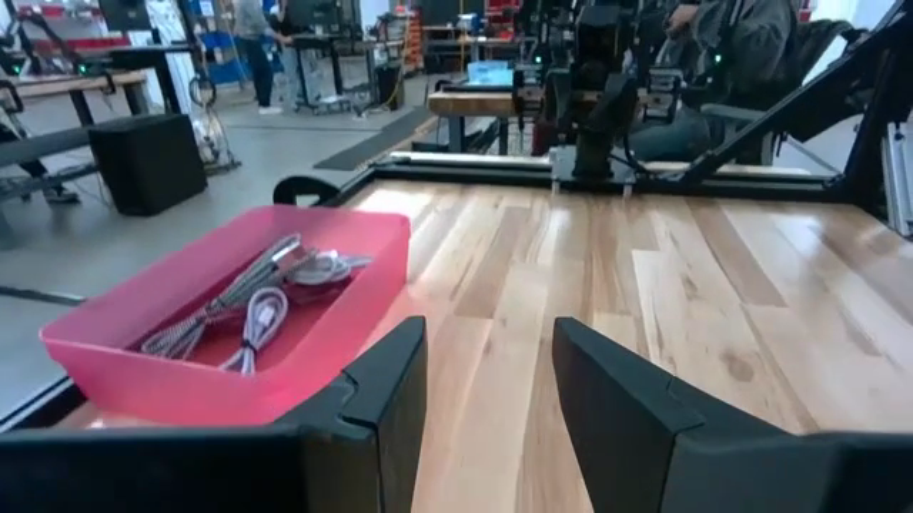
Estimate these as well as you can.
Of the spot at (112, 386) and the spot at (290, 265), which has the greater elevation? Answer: spot at (290, 265)
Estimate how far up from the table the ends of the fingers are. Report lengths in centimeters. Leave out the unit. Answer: 16.5
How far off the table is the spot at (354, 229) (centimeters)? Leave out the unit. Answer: 4.3
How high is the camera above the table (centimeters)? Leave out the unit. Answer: 23.2
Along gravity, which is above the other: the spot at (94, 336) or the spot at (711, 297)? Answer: spot at (94, 336)
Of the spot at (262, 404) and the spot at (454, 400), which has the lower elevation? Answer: spot at (454, 400)
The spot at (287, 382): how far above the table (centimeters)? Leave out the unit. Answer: 4.4
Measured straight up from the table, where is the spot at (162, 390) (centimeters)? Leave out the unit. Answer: 3.4
